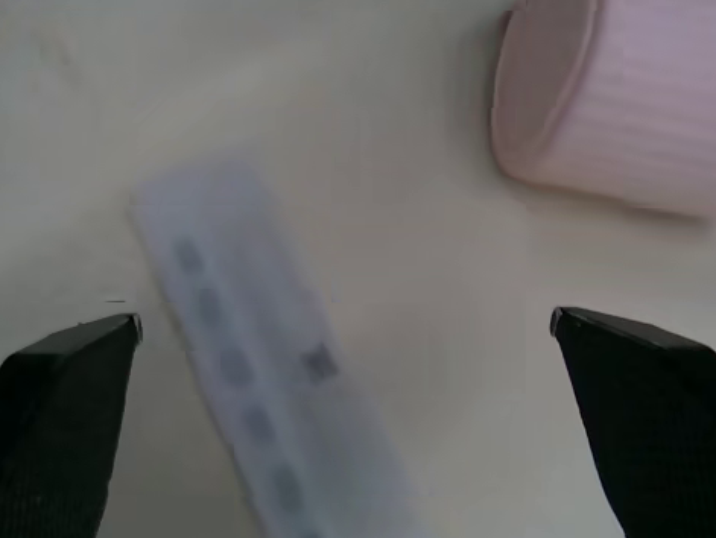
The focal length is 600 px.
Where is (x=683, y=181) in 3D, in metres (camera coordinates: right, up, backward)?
(0.095, 0.026, -0.180)

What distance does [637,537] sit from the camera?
79 millimetres

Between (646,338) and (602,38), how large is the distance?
111mm

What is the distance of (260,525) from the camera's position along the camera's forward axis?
148mm

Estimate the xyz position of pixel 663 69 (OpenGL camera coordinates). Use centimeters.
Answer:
(8.2, 5.4, -16.7)

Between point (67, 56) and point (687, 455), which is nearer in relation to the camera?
point (687, 455)

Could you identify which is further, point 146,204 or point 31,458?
point 146,204

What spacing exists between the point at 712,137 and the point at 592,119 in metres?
0.035

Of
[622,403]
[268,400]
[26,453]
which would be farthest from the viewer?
[268,400]

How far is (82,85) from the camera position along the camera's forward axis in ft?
0.590

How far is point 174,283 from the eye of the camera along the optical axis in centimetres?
16.5

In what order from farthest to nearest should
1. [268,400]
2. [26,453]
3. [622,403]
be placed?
[268,400]
[622,403]
[26,453]

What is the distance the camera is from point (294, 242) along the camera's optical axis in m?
0.179

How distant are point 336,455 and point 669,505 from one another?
99 mm

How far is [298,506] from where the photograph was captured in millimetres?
152

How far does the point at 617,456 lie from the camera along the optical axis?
0.277 feet

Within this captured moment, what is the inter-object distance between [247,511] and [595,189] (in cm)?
13.8

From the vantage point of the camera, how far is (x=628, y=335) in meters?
0.084

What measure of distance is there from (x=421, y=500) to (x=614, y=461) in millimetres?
87

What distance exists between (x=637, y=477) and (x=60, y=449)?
0.073m

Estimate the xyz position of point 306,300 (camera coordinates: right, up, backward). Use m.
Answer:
(-0.015, -0.009, -0.174)

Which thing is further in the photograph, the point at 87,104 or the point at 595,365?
the point at 87,104

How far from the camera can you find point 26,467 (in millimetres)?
61
